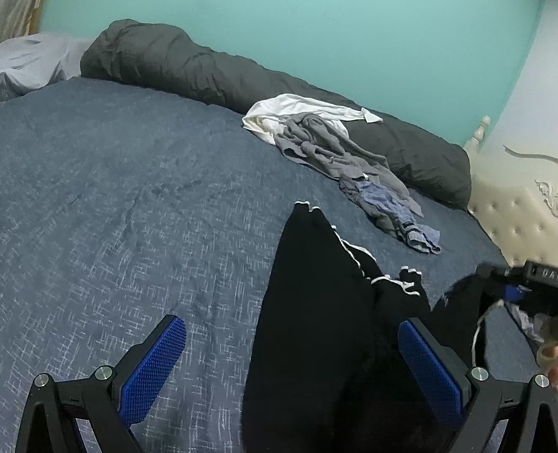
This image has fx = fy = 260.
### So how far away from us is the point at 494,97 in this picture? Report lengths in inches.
~39.4 in

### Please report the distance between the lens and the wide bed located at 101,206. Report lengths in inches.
~11.5 in

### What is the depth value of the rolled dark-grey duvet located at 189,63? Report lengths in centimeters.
~74.2 cm

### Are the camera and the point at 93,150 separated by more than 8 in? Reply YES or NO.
YES

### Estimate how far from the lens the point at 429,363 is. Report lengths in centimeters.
~7.3 cm

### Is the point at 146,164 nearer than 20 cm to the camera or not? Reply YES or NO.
NO

